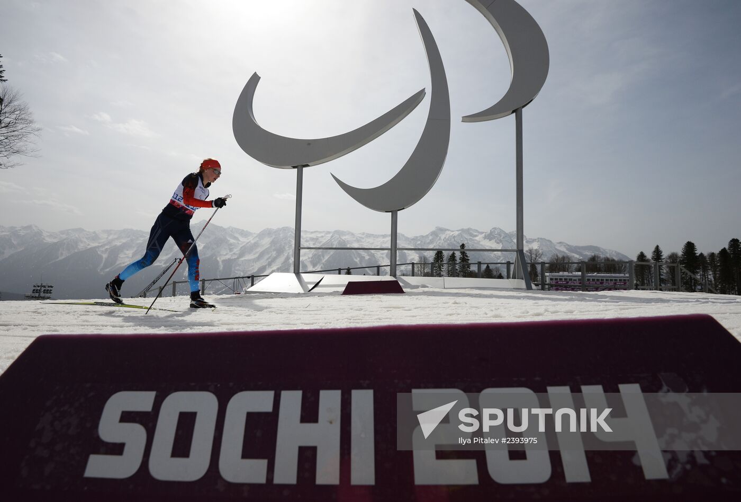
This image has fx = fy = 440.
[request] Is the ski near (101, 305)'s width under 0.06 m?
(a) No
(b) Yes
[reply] (b)
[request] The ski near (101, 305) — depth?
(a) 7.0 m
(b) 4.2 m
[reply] (b)
